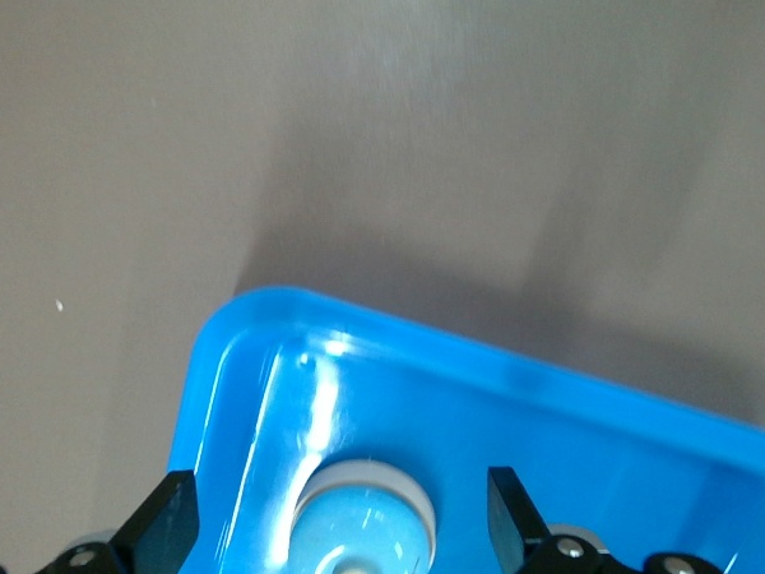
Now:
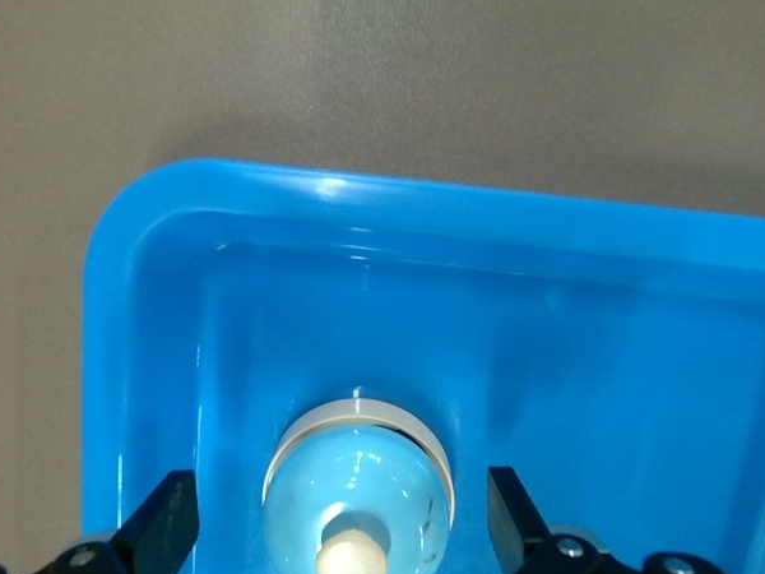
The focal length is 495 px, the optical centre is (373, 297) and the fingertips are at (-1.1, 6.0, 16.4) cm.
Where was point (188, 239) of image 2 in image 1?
[268, 336]
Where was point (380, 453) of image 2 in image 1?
[383, 513]
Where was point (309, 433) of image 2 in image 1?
[332, 485]
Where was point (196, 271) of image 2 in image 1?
[268, 359]
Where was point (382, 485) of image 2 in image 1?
[382, 539]
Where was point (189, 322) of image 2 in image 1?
[255, 389]
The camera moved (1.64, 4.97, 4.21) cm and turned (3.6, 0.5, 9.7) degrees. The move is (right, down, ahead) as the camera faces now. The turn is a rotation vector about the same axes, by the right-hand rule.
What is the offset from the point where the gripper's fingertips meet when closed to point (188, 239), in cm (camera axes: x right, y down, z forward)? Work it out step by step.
In image 1: (268, 336)
Lens distortion: small
With the camera's turn undone = (268, 336) rotated by (-3.6, -0.5, -9.7) degrees = (273, 385)
Parallax in y = 385 - 239 = 146 px
Pixels from centre = 385 - 297 = 88 px
Depth = (focal length * move down - pixels from centre * move ahead) / parallax = (495 * 4.97 - 88 * 4.21) / 146 = (2460.15 - 370.48) / 146 = 2089.67 / 146 = 14.3 cm
Right of the camera = (x - centre x) * depth / focal length = (188 - 373) * 14.3 / 495 = -5.3 cm
Down from the camera = (y - centre y) * depth / focal length = (239 - 297) * 14.3 / 495 = -1.7 cm
From the fingertips = (right, down, depth) - fingertips = (-5.3, -1.7, 14.3) - (-1.1, 6.0, 16.4) = (-4.2, -7.7, -2.1) cm
Between the fingers? no
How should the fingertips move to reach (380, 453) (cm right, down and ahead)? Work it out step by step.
In image 1: (383, 513)
Lens distortion: small
With the camera's turn undone = (383, 513) rotated by (-3.6, -0.5, -9.7) degrees = (419, 546)
Parallax in y = 546 - 453 = 93 px
Pixels from centre = 546 - 297 = 249 px
Depth = (focal length * move down - pixels from centre * move ahead) / parallax = (495 * 4.97 - 249 * 4.21) / 93 = (2460.15 - 1048.29) / 93 = 1411.86 / 93 = 15.2 cm
Right of the camera = (x - centre x) * depth / focal length = (380 - 373) * 15.2 / 495 = 0.2 cm
Down from the camera = (y - centre y) * depth / focal length = (453 - 297) * 15.2 / 495 = 4.8 cm
From the fingertips = (right, down, depth) - fingertips = (0.2, 4.8, 15.2) - (-1.1, 6.0, 16.4) = (1.3, -1.2, -1.2) cm
Between the fingers? maybe
